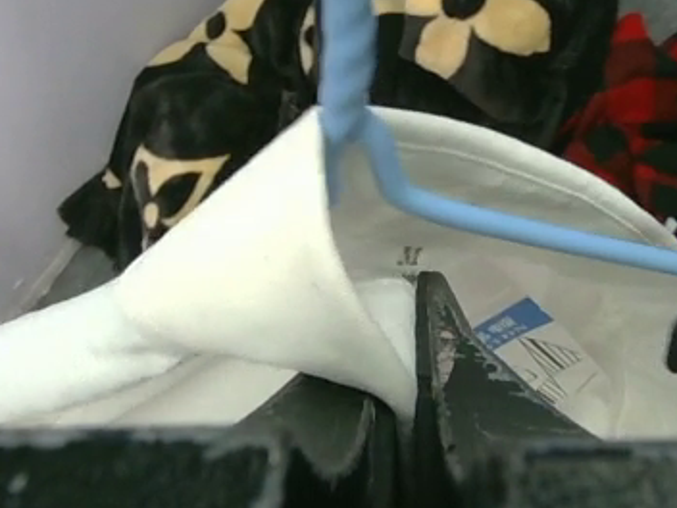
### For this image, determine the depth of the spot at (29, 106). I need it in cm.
73 centimeters or so.

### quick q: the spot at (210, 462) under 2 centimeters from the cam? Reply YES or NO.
NO

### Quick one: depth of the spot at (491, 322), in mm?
181 millimeters or so.

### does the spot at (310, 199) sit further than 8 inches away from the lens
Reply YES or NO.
NO

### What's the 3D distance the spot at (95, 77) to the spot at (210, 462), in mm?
Roughly 794 millimeters.

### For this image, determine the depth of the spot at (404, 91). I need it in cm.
The depth is 59 centimeters.

